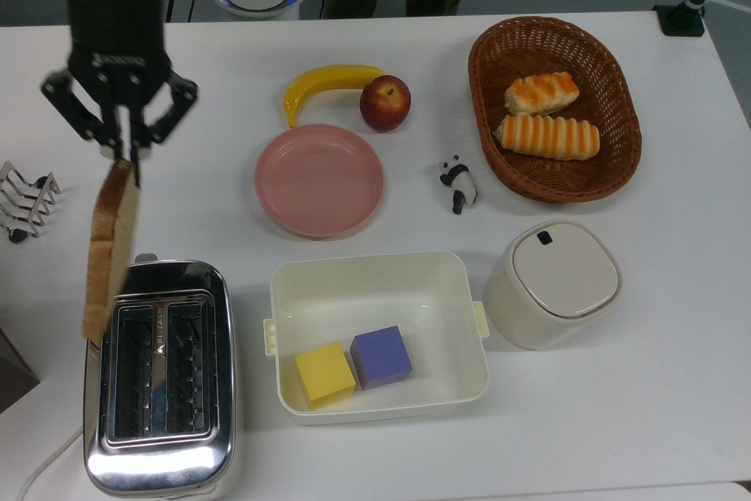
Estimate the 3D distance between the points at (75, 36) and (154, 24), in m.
0.062
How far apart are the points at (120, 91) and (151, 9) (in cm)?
7.7
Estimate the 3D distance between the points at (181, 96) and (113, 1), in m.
0.095
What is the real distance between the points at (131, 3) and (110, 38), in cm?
3.2
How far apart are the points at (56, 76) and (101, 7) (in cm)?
8.5
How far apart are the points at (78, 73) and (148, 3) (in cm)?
8.7
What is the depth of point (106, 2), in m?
0.461
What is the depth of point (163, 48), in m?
0.513
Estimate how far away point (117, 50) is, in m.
0.481
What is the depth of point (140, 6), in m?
0.472
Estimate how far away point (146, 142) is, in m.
0.556
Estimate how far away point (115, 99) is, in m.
0.527
